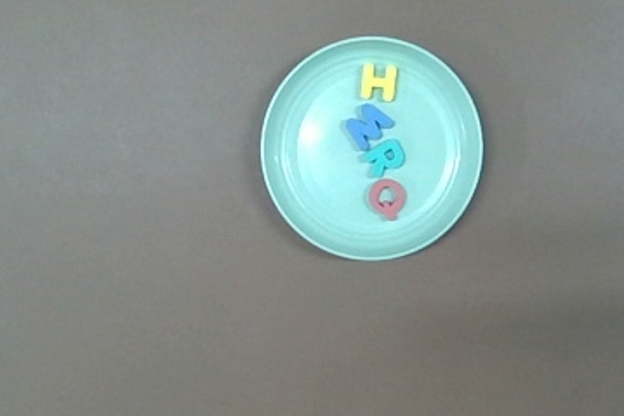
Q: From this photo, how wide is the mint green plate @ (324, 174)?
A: 19.9 centimeters
